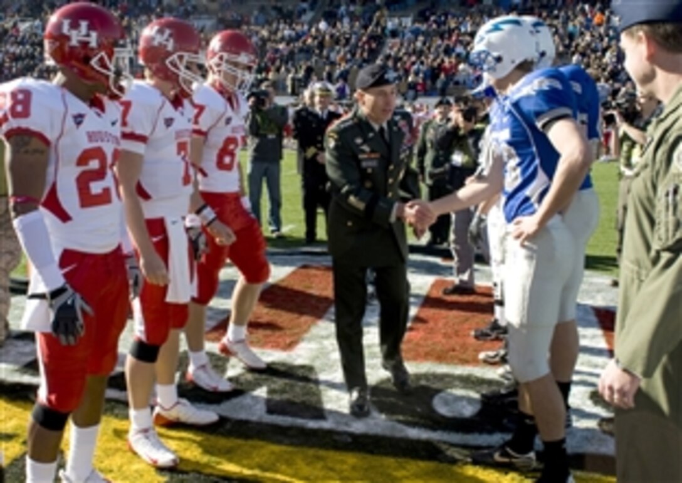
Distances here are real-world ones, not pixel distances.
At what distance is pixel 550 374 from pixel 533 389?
0.11m

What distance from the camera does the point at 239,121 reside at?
186 inches

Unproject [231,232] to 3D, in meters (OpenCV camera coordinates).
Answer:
(-0.62, -0.05, 4.35)

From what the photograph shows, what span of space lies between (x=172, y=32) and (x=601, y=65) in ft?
74.7

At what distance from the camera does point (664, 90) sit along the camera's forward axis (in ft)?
6.77

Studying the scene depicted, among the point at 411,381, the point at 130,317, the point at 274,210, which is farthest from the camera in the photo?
the point at 274,210

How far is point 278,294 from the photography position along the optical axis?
657cm

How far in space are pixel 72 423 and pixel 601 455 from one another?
2.46 meters

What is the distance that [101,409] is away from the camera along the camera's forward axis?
3.21 m

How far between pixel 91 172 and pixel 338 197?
1.55 meters

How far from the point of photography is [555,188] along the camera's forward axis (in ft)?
9.79

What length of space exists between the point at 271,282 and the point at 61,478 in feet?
12.1

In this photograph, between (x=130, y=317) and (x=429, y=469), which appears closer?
(x=429, y=469)

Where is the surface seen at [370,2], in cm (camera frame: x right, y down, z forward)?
(146, -1172, 3772)

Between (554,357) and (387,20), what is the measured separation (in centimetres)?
3260

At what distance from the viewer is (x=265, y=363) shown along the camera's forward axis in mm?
4910

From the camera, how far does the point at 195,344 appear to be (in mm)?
4578

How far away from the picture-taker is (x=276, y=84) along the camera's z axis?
28031 mm

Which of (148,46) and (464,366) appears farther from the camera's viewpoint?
(464,366)

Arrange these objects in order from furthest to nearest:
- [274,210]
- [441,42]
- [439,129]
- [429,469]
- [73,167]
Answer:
[441,42]
[274,210]
[439,129]
[429,469]
[73,167]

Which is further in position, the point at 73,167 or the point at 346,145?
the point at 346,145

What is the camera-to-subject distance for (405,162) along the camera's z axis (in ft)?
14.4

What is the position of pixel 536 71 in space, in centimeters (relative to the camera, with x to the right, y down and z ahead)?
(82, -72, 325)
